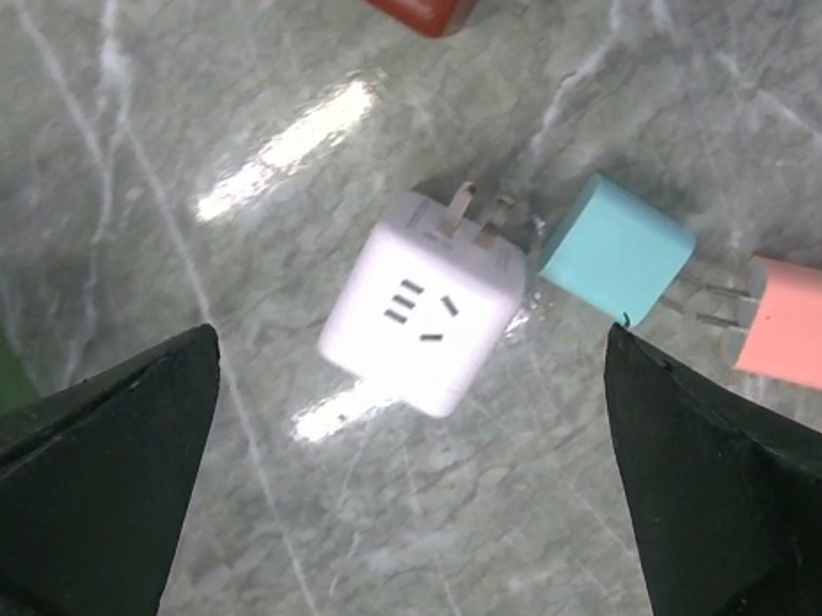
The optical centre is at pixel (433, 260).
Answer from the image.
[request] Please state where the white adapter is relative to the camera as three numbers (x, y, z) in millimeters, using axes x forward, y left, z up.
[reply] (238, 1, -15)
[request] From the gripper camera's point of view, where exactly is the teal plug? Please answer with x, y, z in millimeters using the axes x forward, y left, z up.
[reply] (252, -67, 4)
